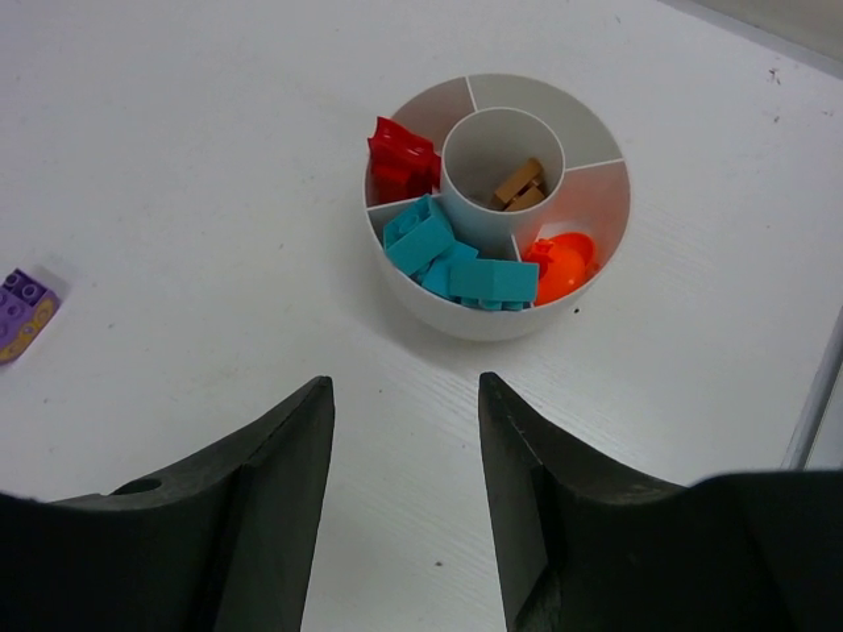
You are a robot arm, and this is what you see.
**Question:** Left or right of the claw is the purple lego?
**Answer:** left

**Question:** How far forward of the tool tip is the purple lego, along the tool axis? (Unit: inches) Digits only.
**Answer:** 6.0

